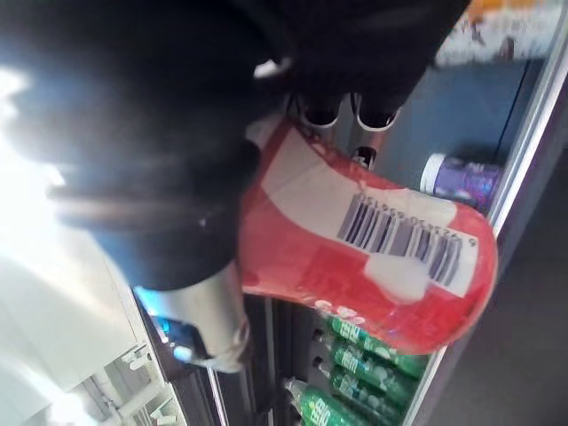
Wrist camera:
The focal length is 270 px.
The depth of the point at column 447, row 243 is 91 mm.
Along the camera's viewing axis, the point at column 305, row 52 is 62 mm out.
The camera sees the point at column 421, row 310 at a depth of 88 mm.
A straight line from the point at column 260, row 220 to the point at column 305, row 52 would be 46 mm long.
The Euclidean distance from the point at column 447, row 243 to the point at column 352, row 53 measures 67 mm.
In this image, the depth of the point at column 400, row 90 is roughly 83 mm.
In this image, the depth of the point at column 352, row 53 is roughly 64 mm.
